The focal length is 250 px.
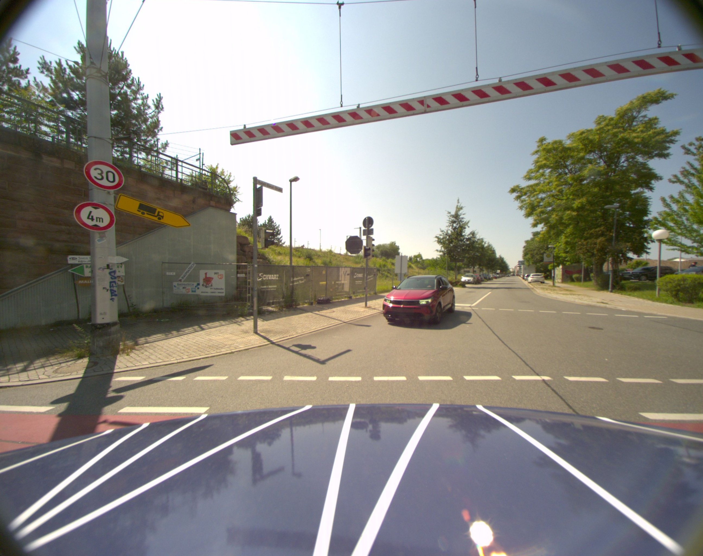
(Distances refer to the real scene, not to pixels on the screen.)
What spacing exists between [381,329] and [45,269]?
10.6 metres

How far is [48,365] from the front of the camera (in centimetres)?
495

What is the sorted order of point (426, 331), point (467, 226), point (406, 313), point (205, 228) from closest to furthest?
point (426, 331) < point (406, 313) < point (205, 228) < point (467, 226)

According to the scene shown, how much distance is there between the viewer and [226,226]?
12.8 metres

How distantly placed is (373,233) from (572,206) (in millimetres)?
18452

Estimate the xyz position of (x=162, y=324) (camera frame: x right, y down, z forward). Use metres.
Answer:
(-6.43, 1.48, 8.34)

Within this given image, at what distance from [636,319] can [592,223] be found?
13.8m

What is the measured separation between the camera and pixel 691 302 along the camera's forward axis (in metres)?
10.7

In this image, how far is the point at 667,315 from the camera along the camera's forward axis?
9.11 metres

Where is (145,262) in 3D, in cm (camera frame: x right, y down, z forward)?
(-816, -74, 973)

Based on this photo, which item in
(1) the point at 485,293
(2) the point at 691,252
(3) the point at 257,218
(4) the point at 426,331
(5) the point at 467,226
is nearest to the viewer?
(3) the point at 257,218

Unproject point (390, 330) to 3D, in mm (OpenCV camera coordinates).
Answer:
(1208, 1588, 7873)

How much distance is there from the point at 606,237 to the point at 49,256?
3325 centimetres

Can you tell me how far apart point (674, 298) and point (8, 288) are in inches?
997

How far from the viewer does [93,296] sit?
8429 millimetres

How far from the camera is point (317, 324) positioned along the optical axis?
8.82m

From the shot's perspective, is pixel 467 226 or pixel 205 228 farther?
pixel 467 226

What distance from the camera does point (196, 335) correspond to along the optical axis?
23.6 ft

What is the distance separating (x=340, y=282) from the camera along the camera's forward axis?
14.5m

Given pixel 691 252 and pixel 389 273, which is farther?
pixel 389 273

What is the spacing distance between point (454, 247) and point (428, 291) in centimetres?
2178

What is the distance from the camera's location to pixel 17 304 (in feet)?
23.1

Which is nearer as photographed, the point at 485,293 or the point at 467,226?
the point at 485,293
